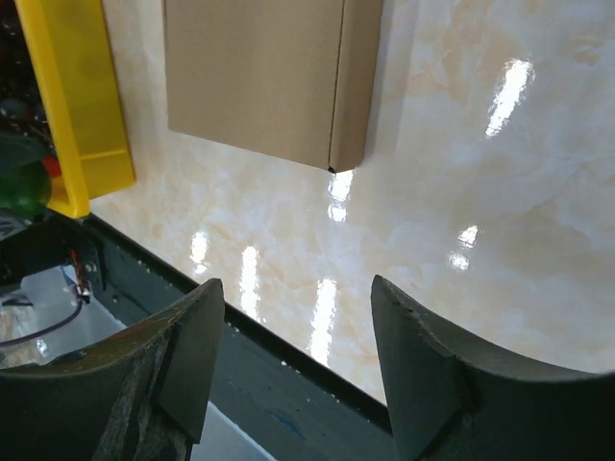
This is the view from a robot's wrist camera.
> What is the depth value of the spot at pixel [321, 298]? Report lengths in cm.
25.2 cm
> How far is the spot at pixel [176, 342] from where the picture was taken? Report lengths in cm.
9.0 cm
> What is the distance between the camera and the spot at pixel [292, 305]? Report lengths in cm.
27.2 cm
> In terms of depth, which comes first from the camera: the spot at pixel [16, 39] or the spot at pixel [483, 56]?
the spot at pixel [483, 56]
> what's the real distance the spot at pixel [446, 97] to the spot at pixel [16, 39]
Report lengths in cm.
31.0 cm
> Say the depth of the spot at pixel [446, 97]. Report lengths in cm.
16.4 cm
